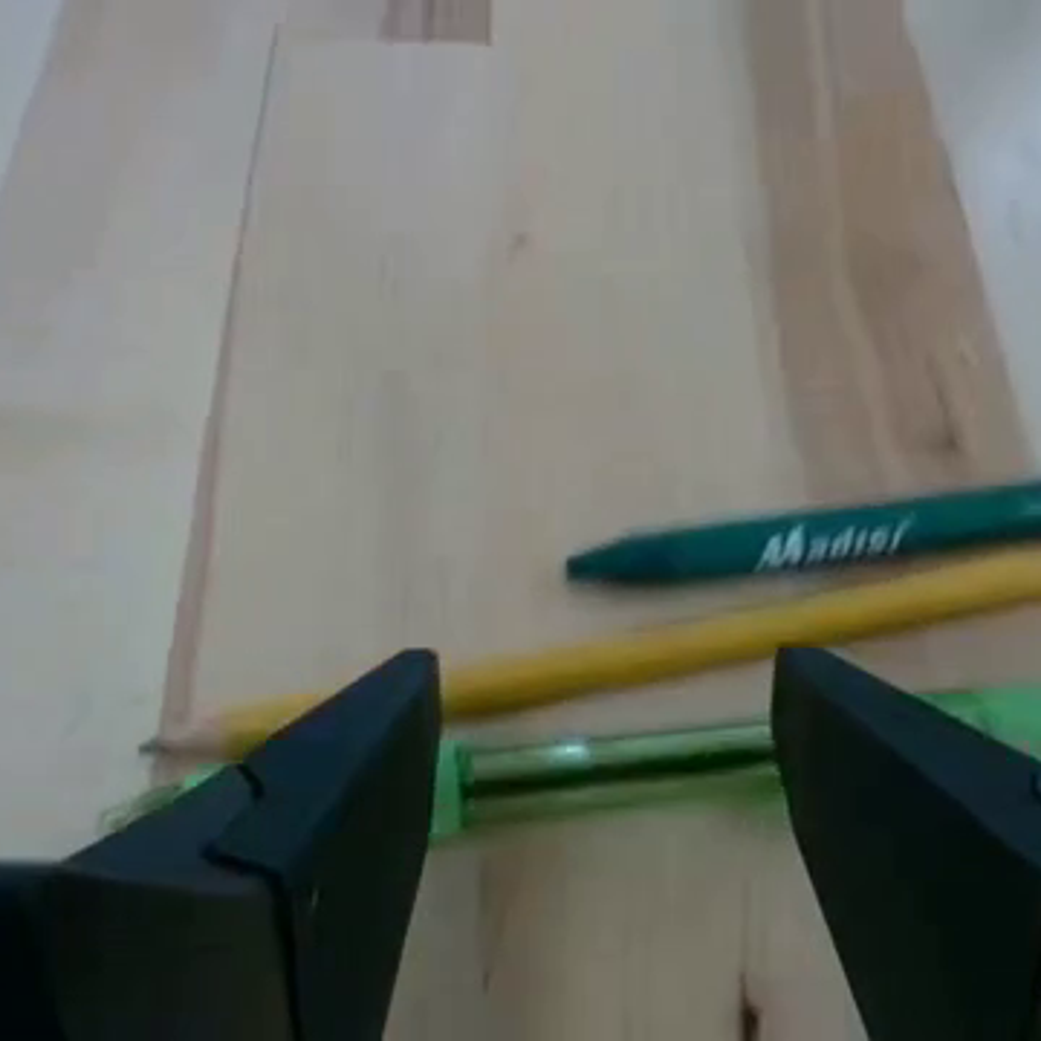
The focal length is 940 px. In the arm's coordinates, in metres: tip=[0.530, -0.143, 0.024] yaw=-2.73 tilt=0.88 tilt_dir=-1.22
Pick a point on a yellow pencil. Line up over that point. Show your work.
Yellow pencil: pixel (811, 614)
Where the gripper would land: (592, 746)
Gap right in the image ≈ 0.033 m
Gap up in the image ≈ 0.020 m
Image right, in the arm's axes = (cos(yaw), sin(yaw)) = (cos(-2.73), sin(-2.73)) = (-0.916, -0.400)
Image up, in the arm's axes = (-sin(yaw), cos(yaw)) = (0.400, -0.916)
Move = gap right × image right + gap up × image up = 0.033 × (-0.916, -0.400) + 0.020 × (0.400, -0.916) = (-0.022, -0.032) m
New position = tip + move = (0.530, -0.143) + (-0.022, -0.032) = (0.508, -0.175) m
Length of the move = √((-0.022)² + (-0.032)²) = 0.039 m
Lined up before the move (within 0.02 m)? 0.039 ≥ 0.02, so no
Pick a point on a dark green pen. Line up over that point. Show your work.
Dark green pen: pixel (851, 533)
Where the gripper would land: (592, 746)
Gap right in the image ≈ 0.040 m
Gap up in the image ≈ 0.032 m
Image right, in the arm's axes = (cos(yaw), sin(yaw)) = (cos(-2.73), sin(-2.73)) = (-0.916, -0.400)
Image up, in the arm's axes = (-sin(yaw), cos(yaw)) = (0.400, -0.916)
Move = gap right × image right + gap up × image up = 0.040 × (-0.916, -0.400) + 0.032 × (0.400, -0.916) = (-0.024, -0.045) m
New position = tip + move = (0.530, -0.143) + (-0.024, -0.045) = (0.506, -0.188) m
Length of the move = √((-0.024)² + (-0.045)²) = 0.051 m
Lined up before the move (within 0.02 m)? 0.051 ≥ 0.02, so no
